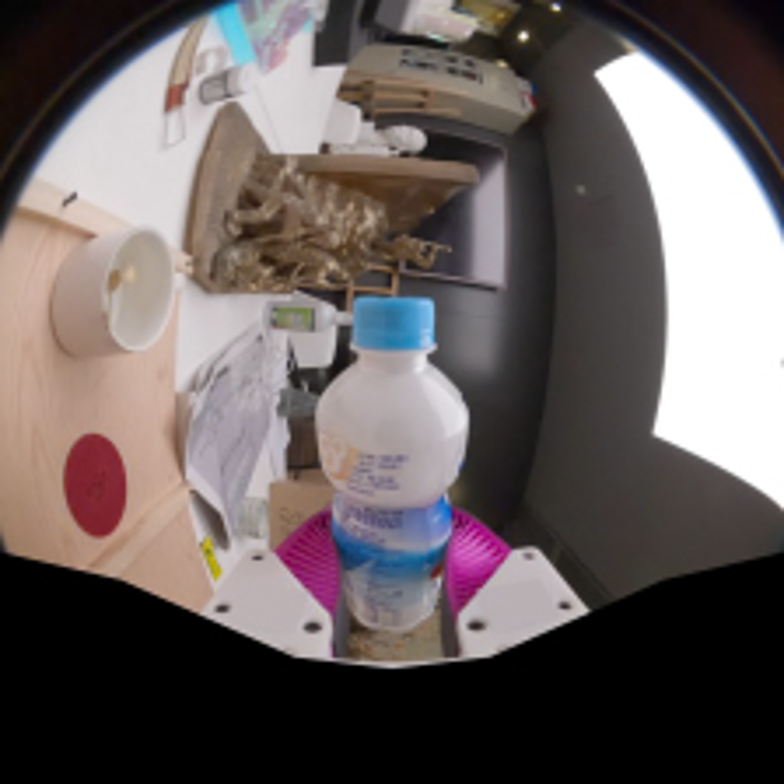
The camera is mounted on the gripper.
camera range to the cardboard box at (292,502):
74 cm.
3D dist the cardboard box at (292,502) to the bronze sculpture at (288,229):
66 cm.
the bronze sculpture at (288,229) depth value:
34 cm.
